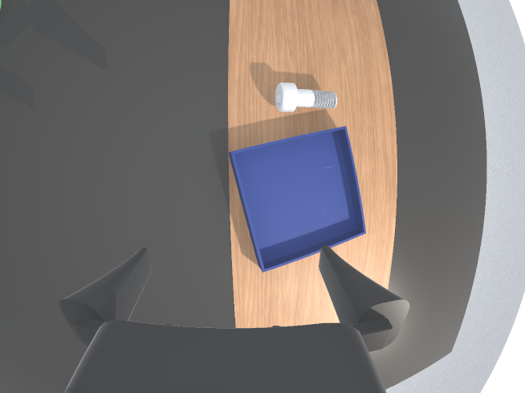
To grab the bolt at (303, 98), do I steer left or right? right
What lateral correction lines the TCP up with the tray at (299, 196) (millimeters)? 63 mm right
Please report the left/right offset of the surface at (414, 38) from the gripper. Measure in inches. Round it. 11 in right
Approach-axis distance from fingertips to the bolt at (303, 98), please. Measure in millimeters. 143 mm
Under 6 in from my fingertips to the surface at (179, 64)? no
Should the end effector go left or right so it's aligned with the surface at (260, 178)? right
